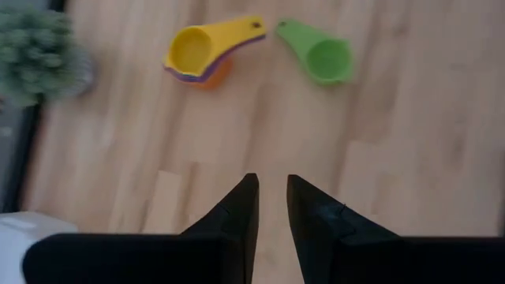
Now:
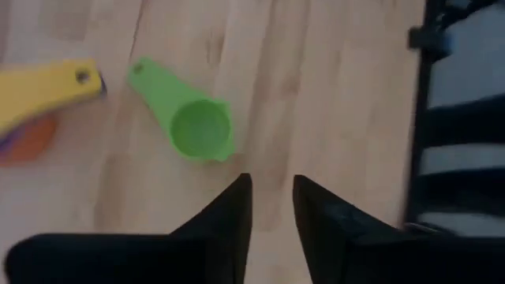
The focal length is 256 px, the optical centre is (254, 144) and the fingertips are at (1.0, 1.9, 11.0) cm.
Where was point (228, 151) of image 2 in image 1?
[347, 76]
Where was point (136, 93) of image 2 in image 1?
[282, 38]
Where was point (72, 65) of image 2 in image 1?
[248, 19]
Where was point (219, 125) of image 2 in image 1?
[341, 57]
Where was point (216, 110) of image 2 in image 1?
[339, 47]
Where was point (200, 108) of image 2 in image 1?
[327, 45]
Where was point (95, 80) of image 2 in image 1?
[263, 27]
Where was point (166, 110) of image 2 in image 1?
[303, 47]
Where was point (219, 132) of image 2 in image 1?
[341, 62]
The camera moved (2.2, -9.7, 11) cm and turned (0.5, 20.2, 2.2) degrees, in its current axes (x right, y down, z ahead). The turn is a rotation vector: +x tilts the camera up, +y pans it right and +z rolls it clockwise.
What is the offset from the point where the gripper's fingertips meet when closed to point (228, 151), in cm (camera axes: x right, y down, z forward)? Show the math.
In image 1: (347, 76)
Lens distortion: small
With the camera's turn undone = (347, 76) rotated by (-0.5, -20.2, -2.2) degrees = (250, 81)
Shift in y = 81 − 151 = -70 px
Pixels from centre = 81 − 144 = -63 px
Depth = (focal length × move down − pixels from centre × move ahead) ÷ shift = (256 × (-9.7) − (-63) × 11) ÷ (-70) = (-2483.2 − (-693)) ÷ (-70) = -1790.2 ÷ (-70) = 25.6 cm
Right of the camera = (x − centre x) × depth ÷ focal length = (228 − 254) × 25.6 ÷ 256 = -2.6 cm
Down from the camera = (y − centre y) × depth ÷ focal length = (151 − 144) × 25.6 ÷ 256 = 0.7 cm
From the fingertips = (right, down, depth) − fingertips = (-2.6, 0.7, 25.6) − (1.0, 1.9, 11.0) = (-3.6, -1.2, 14.6) cm
Is that point where the fingertips would close? no
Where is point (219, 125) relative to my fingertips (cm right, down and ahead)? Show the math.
In image 1: (341, 57)
Lens distortion: small
With the camera's turn undone = (341, 57) rotated by (-0.5, -20.2, -2.2) degrees = (244, 62)
Shift in y = 62 − 125 = -63 px
Pixels from centre = 62 − 144 = -82 px
Depth = (focal length × move down − pixels from centre × move ahead) ÷ shift = (256 × (-9.7) − (-82) × 11) ÷ (-63) = (-2483.2 − (-902)) ÷ (-63) = -1581.2 ÷ (-63) = 25.1 cm
Right of the camera = (x − centre x) × depth ÷ focal length = (219 − 254) × 25.1 ÷ 256 = -3.4 cm
Down from the camera = (y − centre y) × depth ÷ focal length = (125 − 144) × 25.1 ÷ 256 = -1.9 cm
From the fingertips = (right, down, depth) − fingertips = (-3.4, -1.9, 25.1) − (1.0, 1.9, 11.0) = (-4.4, -3.8, 14.1) cm
Is that point where the fingertips would close? no
